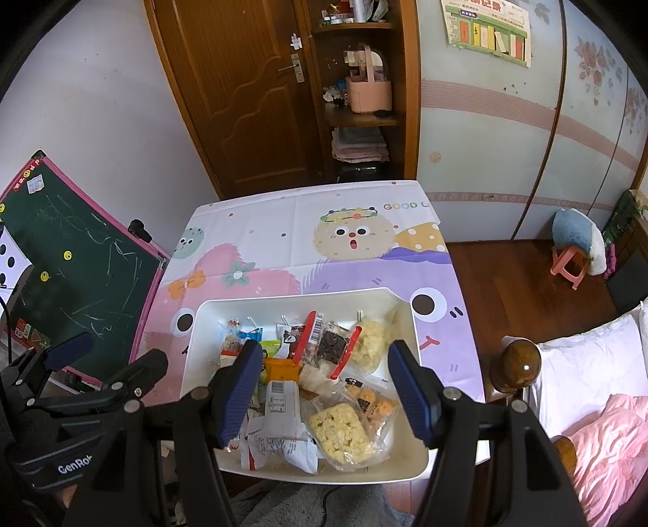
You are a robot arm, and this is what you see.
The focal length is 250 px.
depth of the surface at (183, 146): 124 centimetres
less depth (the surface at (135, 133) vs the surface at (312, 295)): the surface at (312, 295)
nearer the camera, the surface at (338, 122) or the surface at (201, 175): the surface at (338, 122)
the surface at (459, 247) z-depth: 129 centimetres
